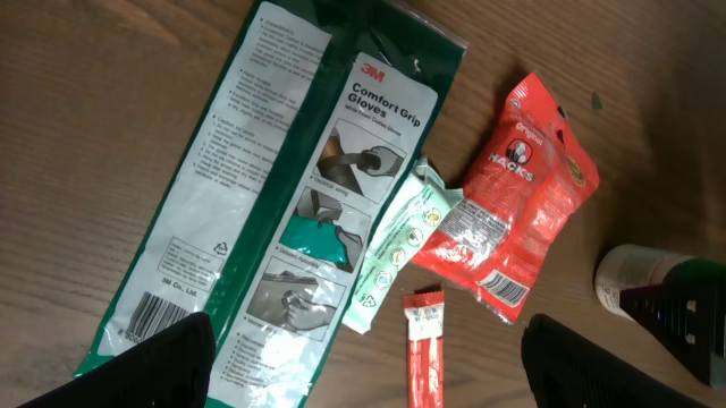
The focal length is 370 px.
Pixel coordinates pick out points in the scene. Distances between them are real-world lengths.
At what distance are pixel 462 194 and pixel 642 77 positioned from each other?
228mm

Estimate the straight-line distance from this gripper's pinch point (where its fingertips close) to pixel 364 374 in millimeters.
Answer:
213

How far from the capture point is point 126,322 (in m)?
0.22

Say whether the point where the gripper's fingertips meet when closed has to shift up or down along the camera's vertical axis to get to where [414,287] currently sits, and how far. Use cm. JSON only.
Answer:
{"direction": "down", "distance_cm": 3.1}

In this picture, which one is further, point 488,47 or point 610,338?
point 610,338

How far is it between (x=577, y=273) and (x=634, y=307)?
2.50 inches

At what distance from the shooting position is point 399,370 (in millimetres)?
293

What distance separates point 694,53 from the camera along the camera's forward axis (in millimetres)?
353

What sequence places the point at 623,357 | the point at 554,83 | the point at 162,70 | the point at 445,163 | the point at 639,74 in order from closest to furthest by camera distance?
the point at 162,70 → the point at 445,163 → the point at 554,83 → the point at 639,74 → the point at 623,357

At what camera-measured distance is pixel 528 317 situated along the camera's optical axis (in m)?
0.33

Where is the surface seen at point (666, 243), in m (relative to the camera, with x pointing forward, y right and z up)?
(0.366, 0.302, -0.039)

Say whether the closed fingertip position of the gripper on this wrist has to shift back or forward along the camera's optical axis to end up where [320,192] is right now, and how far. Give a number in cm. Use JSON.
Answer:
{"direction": "forward", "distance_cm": 13.4}

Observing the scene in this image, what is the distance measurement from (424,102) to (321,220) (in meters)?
0.10

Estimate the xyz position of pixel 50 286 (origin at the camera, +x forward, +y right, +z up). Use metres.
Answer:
(0.220, -0.190, -0.049)

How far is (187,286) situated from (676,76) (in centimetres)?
46.0

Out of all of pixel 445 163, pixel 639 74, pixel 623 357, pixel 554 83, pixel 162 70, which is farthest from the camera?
pixel 623 357

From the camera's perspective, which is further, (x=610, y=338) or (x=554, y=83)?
(x=610, y=338)

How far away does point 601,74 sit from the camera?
0.32 meters

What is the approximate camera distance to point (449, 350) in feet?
1.00

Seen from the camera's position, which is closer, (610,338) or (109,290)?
(109,290)

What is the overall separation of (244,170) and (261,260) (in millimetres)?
57

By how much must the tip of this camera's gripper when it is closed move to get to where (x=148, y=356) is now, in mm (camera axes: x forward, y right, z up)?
(-23, -42, 3)

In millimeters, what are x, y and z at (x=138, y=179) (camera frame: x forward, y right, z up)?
(228, -141, 16)

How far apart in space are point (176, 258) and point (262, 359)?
8.2cm

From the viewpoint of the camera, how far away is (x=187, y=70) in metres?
0.23

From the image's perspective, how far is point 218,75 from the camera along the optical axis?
235 millimetres

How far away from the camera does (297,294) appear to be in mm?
229
